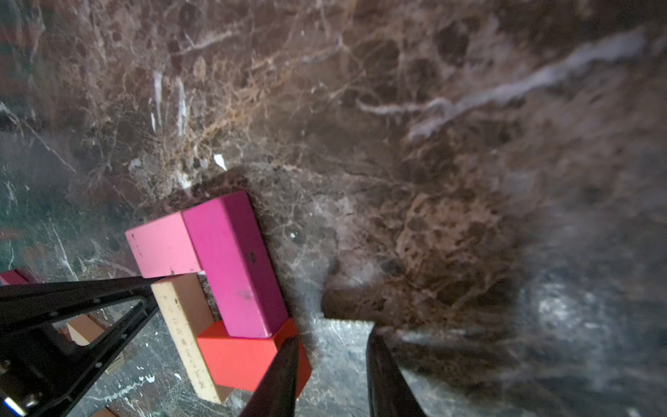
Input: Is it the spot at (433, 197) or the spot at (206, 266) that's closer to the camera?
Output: The spot at (433, 197), by the look of it.
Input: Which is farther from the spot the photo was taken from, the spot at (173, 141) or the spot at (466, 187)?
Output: The spot at (173, 141).
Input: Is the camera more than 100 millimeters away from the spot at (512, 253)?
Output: No.
